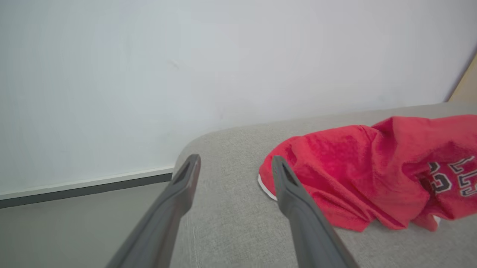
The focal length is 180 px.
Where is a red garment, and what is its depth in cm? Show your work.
Pixel: (354, 175)
Endpoints: (367, 125), (369, 223)
Size in pixels = √((369 − 367)² + (223 − 125)²) = 98 px
Real size ≈ 10.5 cm
Distance = focal length × real size ÷ size in pixels = 180 × 10.5 ÷ 98 = 19.3 cm
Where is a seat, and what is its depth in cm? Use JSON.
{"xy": [230, 208], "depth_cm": 22.8}
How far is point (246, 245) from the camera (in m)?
0.190
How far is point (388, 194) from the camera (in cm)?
16.7
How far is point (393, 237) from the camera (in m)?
0.176
